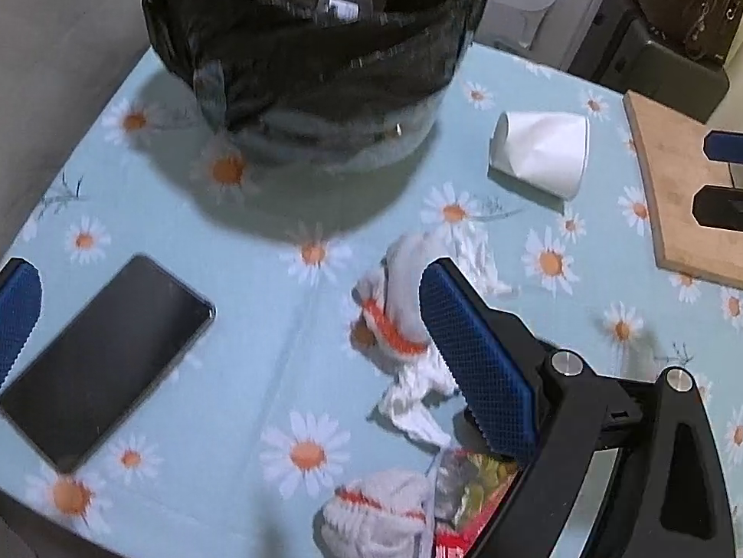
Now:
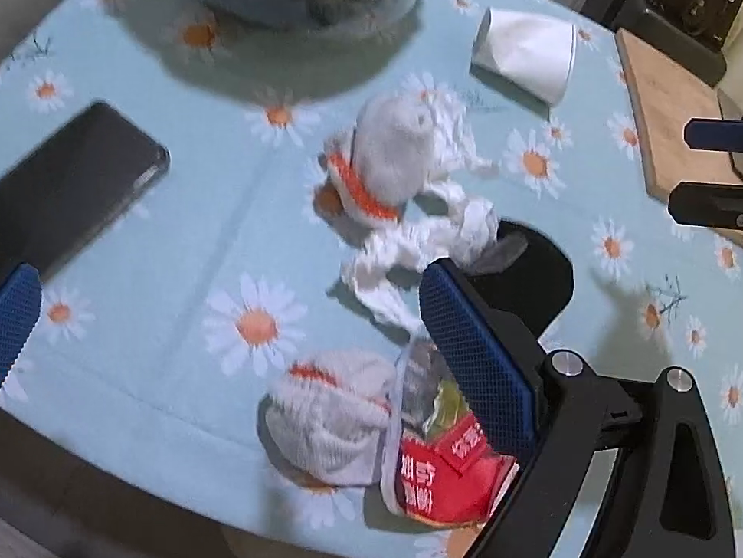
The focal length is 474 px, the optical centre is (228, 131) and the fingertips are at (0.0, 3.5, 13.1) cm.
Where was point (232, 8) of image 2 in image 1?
[261, 153]
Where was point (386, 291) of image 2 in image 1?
[419, 412]
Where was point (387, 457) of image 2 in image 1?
[423, 548]
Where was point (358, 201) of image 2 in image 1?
[392, 344]
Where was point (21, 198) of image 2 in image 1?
[79, 356]
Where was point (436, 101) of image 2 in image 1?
[461, 231]
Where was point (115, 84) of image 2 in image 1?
[151, 230]
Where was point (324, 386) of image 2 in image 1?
[371, 510]
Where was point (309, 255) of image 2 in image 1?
[349, 387]
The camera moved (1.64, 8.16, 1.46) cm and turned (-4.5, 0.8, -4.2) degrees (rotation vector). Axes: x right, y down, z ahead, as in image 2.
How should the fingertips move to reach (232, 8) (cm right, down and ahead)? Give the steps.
In image 1: (261, 153)
Lens distortion: small
With the camera's turn undone = (261, 153) rotated by (4.5, -0.8, 4.2) degrees = (254, 118)
Shift in y = 118 - 8 = 110 px
Pixels from centre = 118 - 131 = -13 px
Depth = (focal length * move down - pixels from centre * move ahead) / shift = (474 * 8.16 - (-13) * 1.46) / 110 = (3867.84 - (-18.98)) / 110 = 3886.82 / 110 = 35.3 cm
Right of the camera ≈ 0.3 cm
Down from the camera ≈ -9.4 cm
Offset = (right, down, depth) - fingertips = (0.3, -9.4, 35.3) - (0.0, 3.5, 13.1) = (0.3, -12.9, 22.2) cm
Is that point where the fingertips would close? no
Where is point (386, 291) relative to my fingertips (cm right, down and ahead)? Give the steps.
In image 1: (419, 412)
Lens distortion: too large to triangulate
Depth ≈ 26.1 cm
Right of the camera ≈ 9.4 cm
Down from the camera ≈ 9.6 cm
Offset = (right, down, depth) - fingertips = (9.4, 9.6, 26.1) - (0.0, 3.5, 13.1) = (9.4, 6.1, 13.0) cm
Is that point where the fingertips would close? no
